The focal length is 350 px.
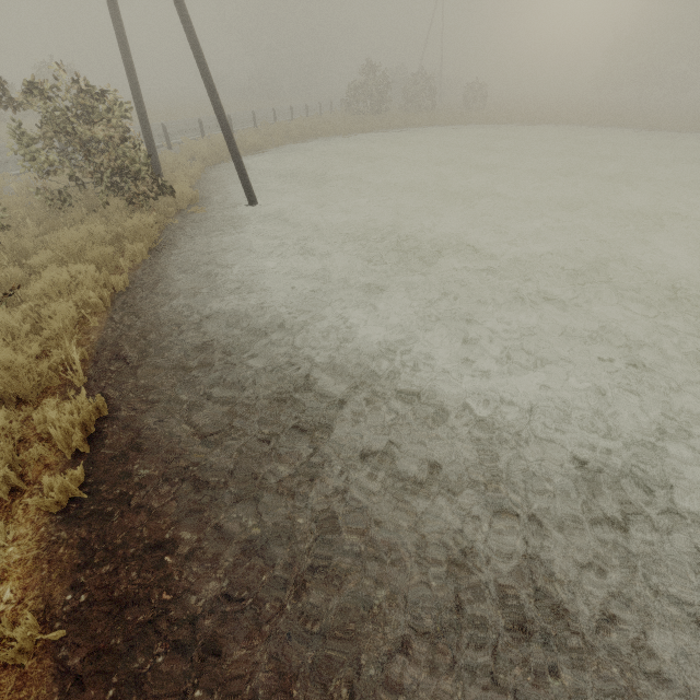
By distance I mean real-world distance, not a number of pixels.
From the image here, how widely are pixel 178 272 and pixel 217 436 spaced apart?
14.7 feet

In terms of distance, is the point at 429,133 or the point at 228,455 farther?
the point at 429,133

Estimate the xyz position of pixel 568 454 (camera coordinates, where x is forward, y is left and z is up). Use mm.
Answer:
(3832, -2389, -1144)

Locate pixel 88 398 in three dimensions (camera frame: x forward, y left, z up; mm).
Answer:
(4273, 3198, -594)

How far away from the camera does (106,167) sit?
787cm

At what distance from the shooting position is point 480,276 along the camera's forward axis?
24.1 ft

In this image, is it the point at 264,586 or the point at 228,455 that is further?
the point at 228,455

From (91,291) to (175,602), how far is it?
4.94 m

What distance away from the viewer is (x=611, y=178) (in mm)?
14578

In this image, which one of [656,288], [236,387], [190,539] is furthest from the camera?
[656,288]

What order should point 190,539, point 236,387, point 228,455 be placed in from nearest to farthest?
point 190,539, point 228,455, point 236,387

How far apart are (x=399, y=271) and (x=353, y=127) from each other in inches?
836

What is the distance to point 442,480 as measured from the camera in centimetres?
353

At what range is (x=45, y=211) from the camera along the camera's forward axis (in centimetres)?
852

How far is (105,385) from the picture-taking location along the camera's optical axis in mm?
4453

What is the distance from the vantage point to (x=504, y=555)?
9.78 ft

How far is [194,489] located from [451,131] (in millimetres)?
29064

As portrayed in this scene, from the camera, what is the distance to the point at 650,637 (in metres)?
2.56

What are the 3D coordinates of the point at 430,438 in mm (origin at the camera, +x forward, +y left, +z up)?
(3947, -907, -993)

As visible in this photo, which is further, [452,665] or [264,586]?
[264,586]

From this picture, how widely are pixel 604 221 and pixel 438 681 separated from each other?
40.1 ft

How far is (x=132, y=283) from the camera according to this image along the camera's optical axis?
659 cm

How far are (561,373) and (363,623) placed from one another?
4.09 metres
